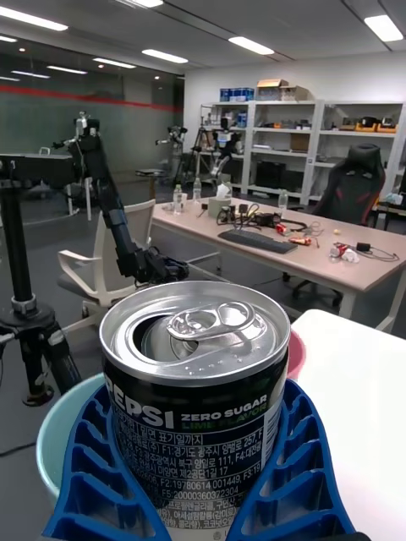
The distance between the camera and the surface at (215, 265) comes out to 3.58 metres.
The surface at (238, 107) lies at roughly 7.18 metres from the camera.
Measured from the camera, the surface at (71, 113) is 6.52 metres away.
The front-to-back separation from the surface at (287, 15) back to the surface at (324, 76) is 1.87 metres.
